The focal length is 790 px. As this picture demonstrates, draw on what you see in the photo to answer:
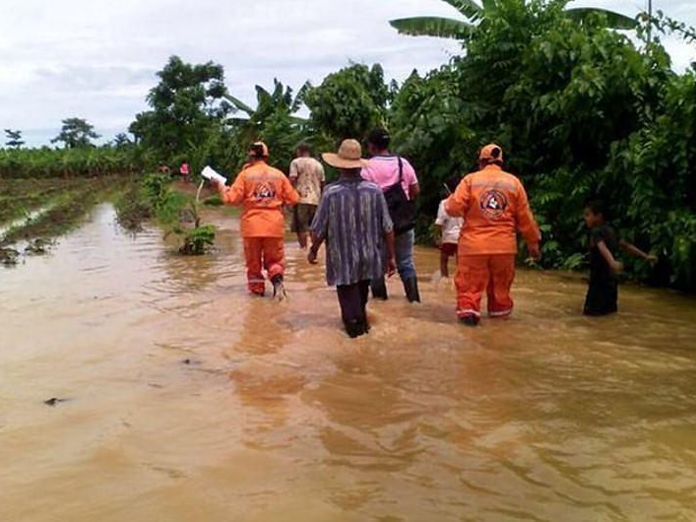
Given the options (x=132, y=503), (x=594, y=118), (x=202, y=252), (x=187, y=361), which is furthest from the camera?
(x=202, y=252)

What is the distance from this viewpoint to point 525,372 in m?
5.67

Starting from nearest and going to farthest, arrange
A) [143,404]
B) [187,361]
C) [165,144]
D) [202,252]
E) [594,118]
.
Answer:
[143,404] < [187,361] < [594,118] < [202,252] < [165,144]

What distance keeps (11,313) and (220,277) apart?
9.73 feet

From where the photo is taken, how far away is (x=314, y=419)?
15.5ft

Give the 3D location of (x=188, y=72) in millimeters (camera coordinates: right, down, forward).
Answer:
(-8503, -10051, 42151)

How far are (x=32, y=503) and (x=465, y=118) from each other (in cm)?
1032

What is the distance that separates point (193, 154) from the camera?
1385 inches

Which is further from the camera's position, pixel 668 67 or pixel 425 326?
pixel 668 67

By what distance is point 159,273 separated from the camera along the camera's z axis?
10973mm

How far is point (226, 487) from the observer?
12.4 feet

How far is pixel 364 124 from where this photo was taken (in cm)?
1850

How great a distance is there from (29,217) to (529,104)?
14.1m

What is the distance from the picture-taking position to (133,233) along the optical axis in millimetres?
17089

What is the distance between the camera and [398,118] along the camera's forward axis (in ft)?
46.6

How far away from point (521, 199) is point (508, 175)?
239 mm

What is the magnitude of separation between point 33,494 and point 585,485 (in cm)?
259

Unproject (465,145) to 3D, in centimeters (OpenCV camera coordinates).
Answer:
(186, -184, 1258)

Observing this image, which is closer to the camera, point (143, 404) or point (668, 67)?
point (143, 404)

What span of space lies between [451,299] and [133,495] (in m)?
5.31

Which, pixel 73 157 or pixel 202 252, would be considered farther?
pixel 73 157

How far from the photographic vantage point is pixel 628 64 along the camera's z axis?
10.2 meters

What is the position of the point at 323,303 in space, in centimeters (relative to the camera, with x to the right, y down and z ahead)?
(-26, 45, 828)
